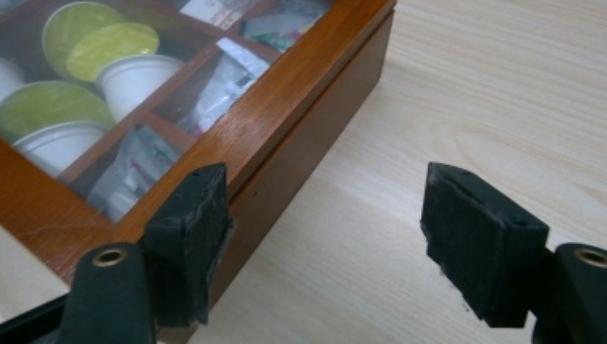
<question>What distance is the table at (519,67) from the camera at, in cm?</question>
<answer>24.0 cm</answer>
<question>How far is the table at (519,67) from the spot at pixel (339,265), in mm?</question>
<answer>188 mm</answer>
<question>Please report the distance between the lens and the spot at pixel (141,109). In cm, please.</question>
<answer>15.7 cm</answer>
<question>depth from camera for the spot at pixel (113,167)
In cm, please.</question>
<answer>13.7 cm</answer>
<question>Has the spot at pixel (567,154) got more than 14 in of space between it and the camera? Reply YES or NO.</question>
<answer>NO</answer>
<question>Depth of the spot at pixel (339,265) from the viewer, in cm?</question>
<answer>17.0 cm</answer>
